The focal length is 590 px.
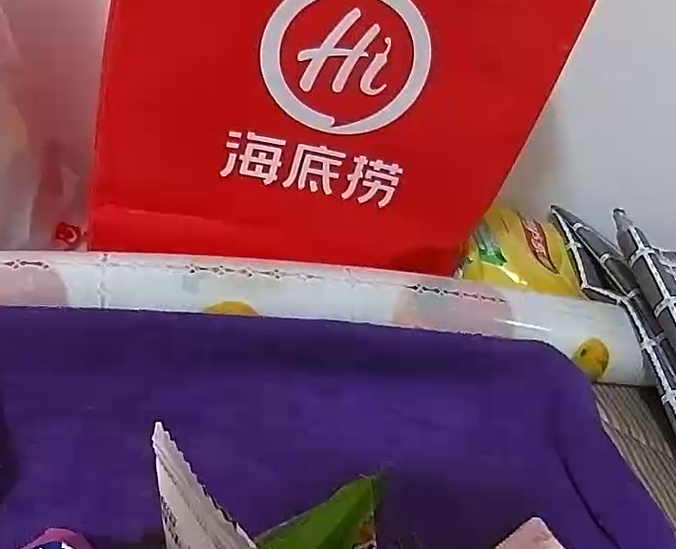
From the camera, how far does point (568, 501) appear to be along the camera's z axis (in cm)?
27.6

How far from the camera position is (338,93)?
291 millimetres

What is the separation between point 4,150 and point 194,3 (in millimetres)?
121

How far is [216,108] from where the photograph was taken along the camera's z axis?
282 mm

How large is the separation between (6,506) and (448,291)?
251 mm

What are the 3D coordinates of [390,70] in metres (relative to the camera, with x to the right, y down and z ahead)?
(0.028, -0.106, 0.288)

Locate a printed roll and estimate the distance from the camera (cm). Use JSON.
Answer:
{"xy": [174, 289], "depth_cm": 26.5}

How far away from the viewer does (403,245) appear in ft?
1.152

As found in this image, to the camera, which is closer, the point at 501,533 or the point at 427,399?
the point at 501,533

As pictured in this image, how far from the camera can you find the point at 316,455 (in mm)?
259

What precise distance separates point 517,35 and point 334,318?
0.593 ft

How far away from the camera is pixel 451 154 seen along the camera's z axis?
1.060 ft

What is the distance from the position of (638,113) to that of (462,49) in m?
0.281

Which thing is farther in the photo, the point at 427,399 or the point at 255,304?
the point at 427,399

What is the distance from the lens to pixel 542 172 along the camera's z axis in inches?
19.34

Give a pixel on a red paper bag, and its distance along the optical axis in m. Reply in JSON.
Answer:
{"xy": [325, 50], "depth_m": 0.276}

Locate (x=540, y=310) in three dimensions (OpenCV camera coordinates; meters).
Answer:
(0.130, 0.019, 0.362)

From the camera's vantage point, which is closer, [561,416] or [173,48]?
[173,48]

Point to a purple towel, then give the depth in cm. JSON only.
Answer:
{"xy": [270, 403], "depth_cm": 27.3}

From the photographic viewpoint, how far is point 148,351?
25.6 cm
